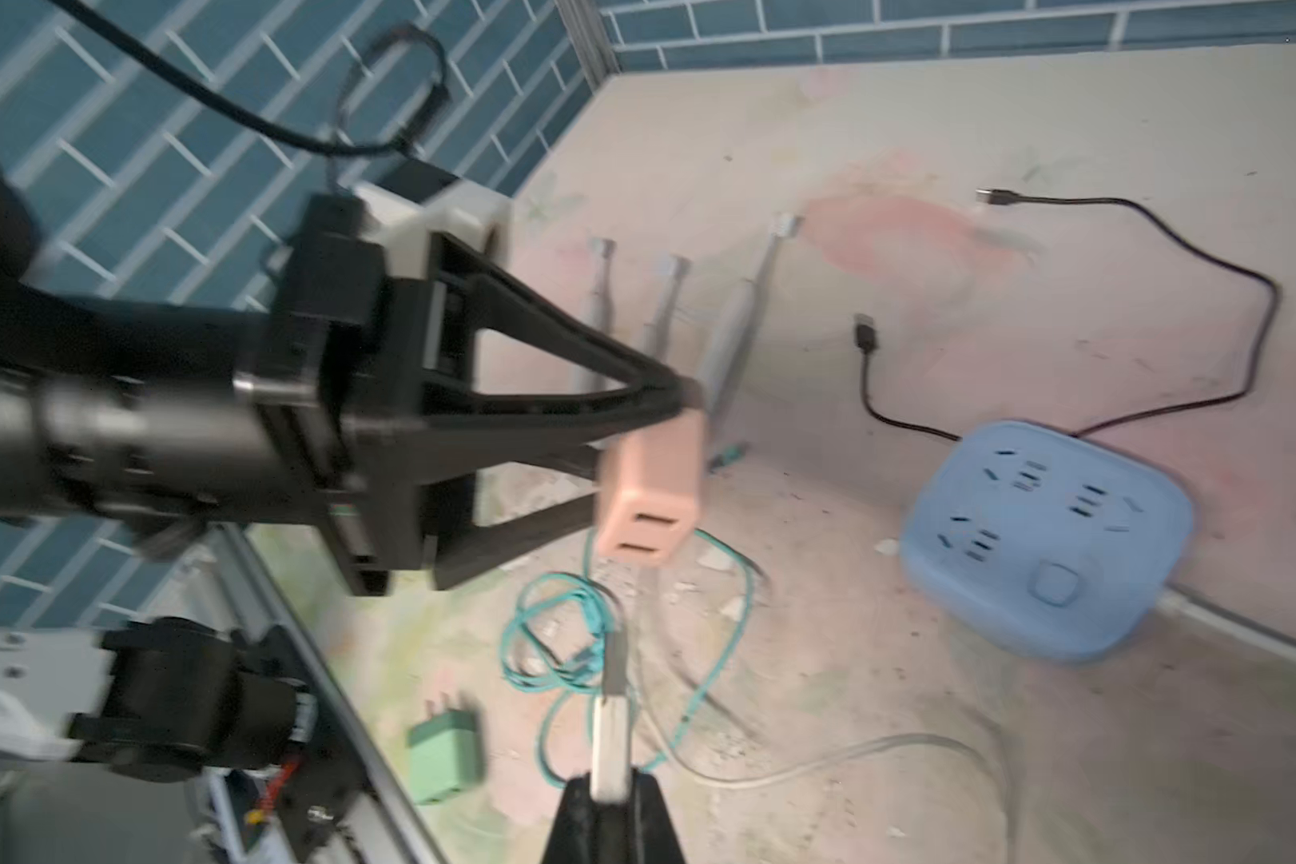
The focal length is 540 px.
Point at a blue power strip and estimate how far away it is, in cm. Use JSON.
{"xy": [1047, 527], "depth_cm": 25.8}
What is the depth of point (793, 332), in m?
0.407
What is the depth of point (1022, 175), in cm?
38.5
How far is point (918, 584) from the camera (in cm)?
29.4
